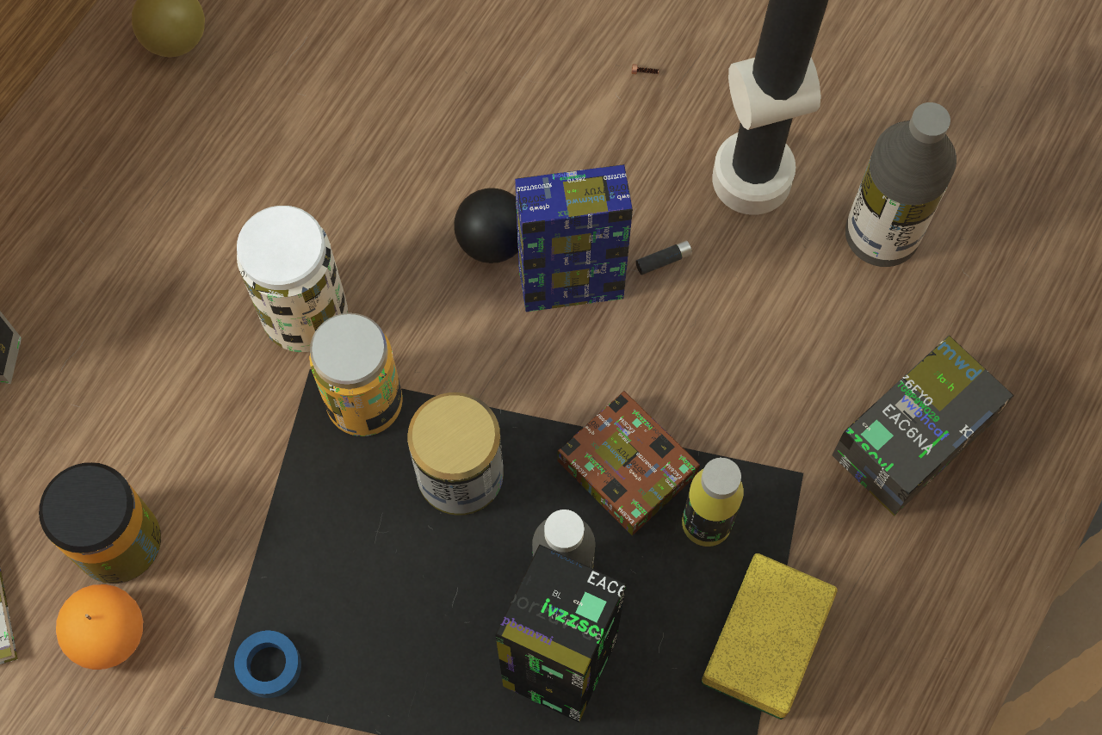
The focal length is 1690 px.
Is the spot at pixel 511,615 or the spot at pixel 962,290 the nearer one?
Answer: The spot at pixel 511,615.
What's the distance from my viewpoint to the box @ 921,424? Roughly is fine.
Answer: 5ft.
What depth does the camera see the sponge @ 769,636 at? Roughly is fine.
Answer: 4ft.
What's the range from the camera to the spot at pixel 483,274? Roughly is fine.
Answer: 5ft.
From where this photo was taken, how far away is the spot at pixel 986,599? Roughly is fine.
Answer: 5ft.
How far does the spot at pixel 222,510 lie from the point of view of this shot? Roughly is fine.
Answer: 5ft.
